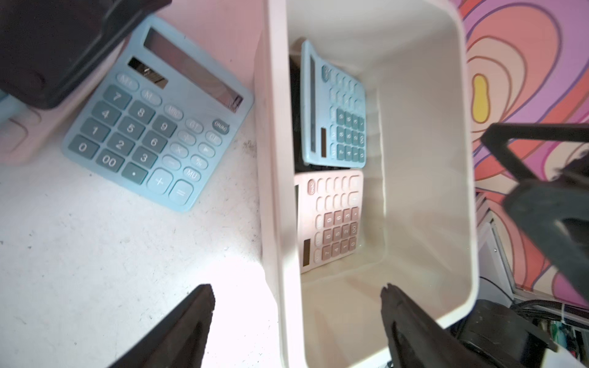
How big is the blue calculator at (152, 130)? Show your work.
True size ~ 14.5 cm
Opposite edges: (120, 185), (202, 49)
Size in the image = sqrt((202 - 120)**2 + (185 - 49)**2) = 159 px
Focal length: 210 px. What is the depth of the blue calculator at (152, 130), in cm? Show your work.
Depth = focal length * true size / size in the image = 210 * 14.5 / 159 = 19.2 cm
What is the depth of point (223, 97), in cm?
21.5
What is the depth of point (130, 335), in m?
0.205
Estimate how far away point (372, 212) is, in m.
0.323
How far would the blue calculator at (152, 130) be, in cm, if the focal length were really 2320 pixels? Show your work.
Depth = focal length * true size / size in the image = 2320 * 14.5 / 159 = 211.6 cm
